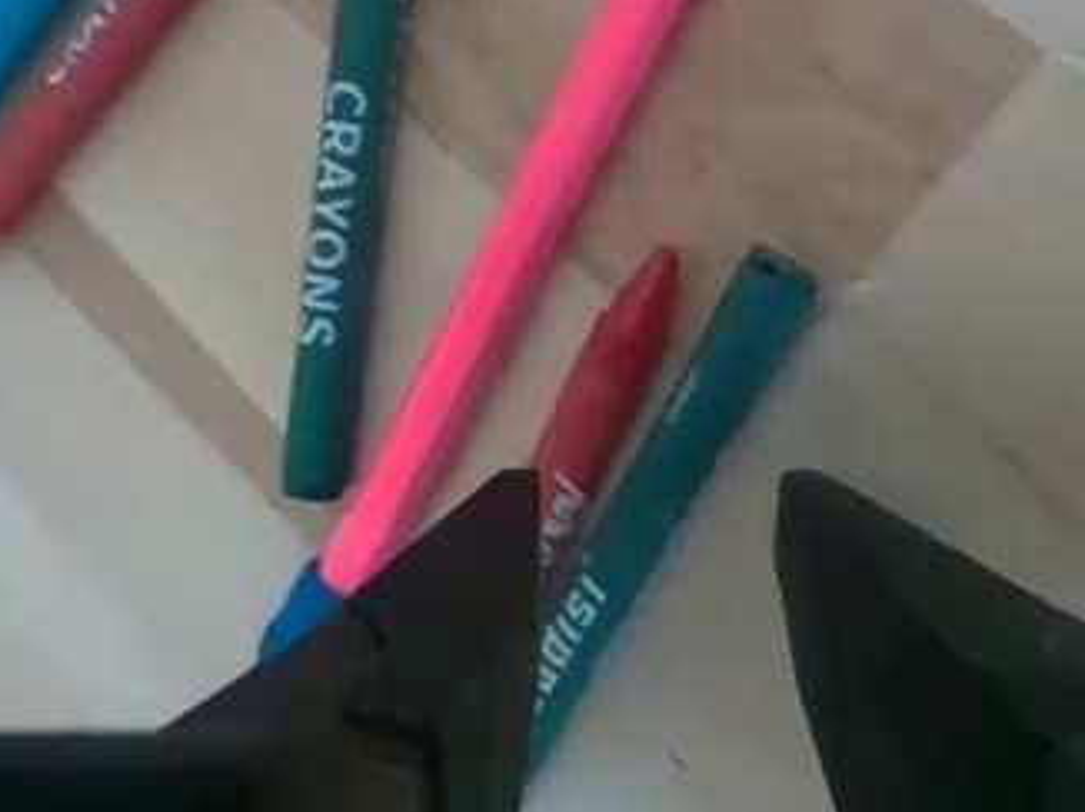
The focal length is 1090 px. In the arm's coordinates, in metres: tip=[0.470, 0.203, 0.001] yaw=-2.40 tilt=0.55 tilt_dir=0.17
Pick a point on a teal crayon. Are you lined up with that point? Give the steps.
Teal crayon: pixel (663, 470)
Spot straight below the gripper: (680, 499)
Offset right in the image ≈ -0.002 m
Offset up in the image ≈ 0.003 m
Image right, in the arm's axes = (cos(yaw), sin(yaw)) = (cos(-2.40), sin(-2.40)) = (-0.737, -0.675)
Image up, in the arm's axes = (-sin(yaw), cos(yaw)) = (0.675, -0.737)
Move = offset right · image right + offset up · image up = -0.002 · (-0.737, -0.675) + 0.003 · (0.675, -0.737) = (0.003, -0.001) m
Goal = tip + move = (0.470, 0.203) + (0.003, -0.001) = (0.473, 0.202) m
Length of the move = √(0.003² + (-0.001)²) = 0.003 m
Lined up (within 0.02 m)? 0.003 < 0.02, so yes
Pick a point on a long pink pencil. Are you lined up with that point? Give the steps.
Long pink pencil: pixel (584, 114)
Spot straight below the gripper: (680, 499)
Offset right in the image ≈ -0.012 m
Offset up in the image ≈ 0.041 m
Image right, in the arm's axes = (cos(yaw), sin(yaw)) = (cos(-2.40), sin(-2.40)) = (-0.737, -0.675)
Image up, in the arm's axes = (-sin(yaw), cos(yaw)) = (0.675, -0.737)
Move = offset right · image right + offset up · image up = -0.012 · (-0.737, -0.675) + 0.041 · (0.675, -0.737) = (0.037, -0.022) m
Goal = tip + move = (0.470, 0.203) + (0.037, -0.022) = (0.507, 0.181) m
Length of the move = √(0.037² + (-0.022)²) = 0.043 m
Lined up (within 0.02 m)? 0.043 ≥ 0.02, so no
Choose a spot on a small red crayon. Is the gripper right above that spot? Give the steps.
Small red crayon: pixel (597, 414)
Spot straight below the gripper: (680, 499)
Offset right in the image ≈ -0.010 m
Offset up in the image ≈ 0.008 m
Image right, in the arm's axes = (cos(yaw), sin(yaw)) = (cos(-2.40), sin(-2.40)) = (-0.737, -0.675)
Image up, in the arm's axes = (-sin(yaw), cos(yaw)) = (0.675, -0.737)
Move = offset right · image right + offset up · image up = -0.010 · (-0.737, -0.675) + 0.008 · (0.675, -0.737) = (0.013, 0.001) m
Goal = tip + move = (0.470, 0.203) + (0.013, 0.001) = (0.483, 0.204) m
Length of the move = √(0.013² + 0.001²) = 0.013 m
Lined up (within 0.02 m)? 0.013 < 0.02, so yes
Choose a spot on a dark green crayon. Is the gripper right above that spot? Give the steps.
Dark green crayon: pixel (351, 114)
Spot straight below the gripper: (680, 499)
Offset right in the image ≈ -0.041 m
Offset up in the image ≈ 0.041 m
Image right, in the arm's axes = (cos(yaw), sin(yaw)) = (cos(-2.40), sin(-2.40)) = (-0.737, -0.675)
Image up, in the arm's axes = (-sin(yaw), cos(yaw)) = (0.675, -0.737)
Move = offset right · image right + offset up · image up = -0.041 · (-0.737, -0.675) + 0.041 · (0.675, -0.737) = (0.058, -0.003) m
Goal = tip + move = (0.470, 0.203) + (0.058, -0.003) = (0.528, 0.200) m
Length of the move = √(0.058² + (-0.003)²) = 0.058 m
Lined up (within 0.02 m)? 0.058 ≥ 0.02, so no
